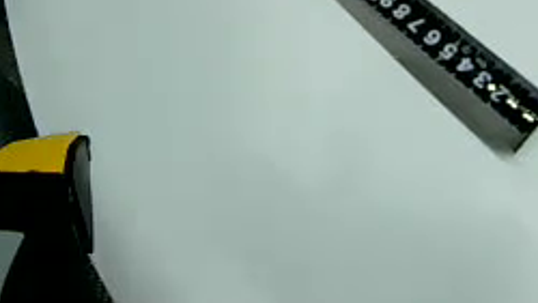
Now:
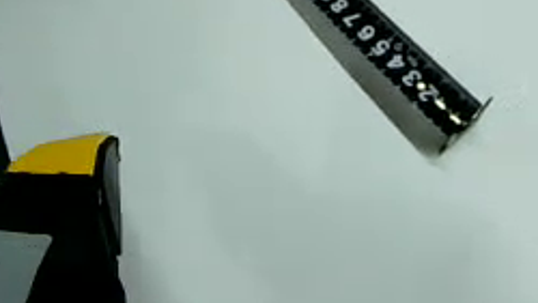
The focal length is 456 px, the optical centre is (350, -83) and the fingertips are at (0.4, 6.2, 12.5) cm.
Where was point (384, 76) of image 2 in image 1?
[455, 79]
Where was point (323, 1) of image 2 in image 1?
[385, 7]
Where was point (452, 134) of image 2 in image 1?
[527, 132]
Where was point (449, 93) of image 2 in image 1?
[520, 92]
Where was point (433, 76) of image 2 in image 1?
[503, 76]
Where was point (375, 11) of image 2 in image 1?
[440, 16]
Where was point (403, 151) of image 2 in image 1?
[473, 150]
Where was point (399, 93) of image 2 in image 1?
[472, 95]
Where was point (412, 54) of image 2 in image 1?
[480, 56]
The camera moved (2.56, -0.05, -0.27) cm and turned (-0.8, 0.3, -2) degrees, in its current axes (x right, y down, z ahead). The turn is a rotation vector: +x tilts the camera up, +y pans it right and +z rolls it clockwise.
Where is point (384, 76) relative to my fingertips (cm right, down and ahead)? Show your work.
Match in image 1: (455, 79)
Lens distortion: too large to triangulate
Depth by eye ≈ 18.5 cm
Right of the camera ≈ 1.4 cm
Down from the camera ≈ 6.8 cm
From the fingertips = (right, down, depth) − fingertips = (1.4, 6.8, 18.5) − (0.4, 6.2, 12.5) = (1.0, 0.6, 6.0) cm
Would the fingertips close on that exact spot? no
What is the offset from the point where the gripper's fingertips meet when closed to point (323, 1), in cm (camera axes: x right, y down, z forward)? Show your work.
Match in image 1: (385, 7)
Lens distortion: small
Corrected for the turn = (385, 7) rotated by (0.8, -0.3, 2) degrees = (379, 1)
Shift in x = 379 − 323 = 56 px
Pixels from centre = 379 − 350 = 29 px
Depth = (focal length × move right − pixels from centre × move ahead) ÷ shift = (456 × 2.56 − 29 × (-0.27)) ÷ 56 = (1167.36 − (-7.83)) ÷ 56 = 1175.19 ÷ 56 = 21.0 cm
Right of the camera = (x − centre x) × depth ÷ focal length = (323 − 350) × 21.0 ÷ 456 = -1.2 cm
Down from the camera = (y − centre y) × depth ÷ focal length = (1 − (-83)) × 21.0 ÷ 456 = 3.9 cm
From the fingertips = (right, down, depth) − fingertips = (-1.2, 3.9, 21.0) − (0.4, 6.2, 12.5) = (-1.6, -2.3, 8.5) cm
Would the fingertips close on that exact spot? no
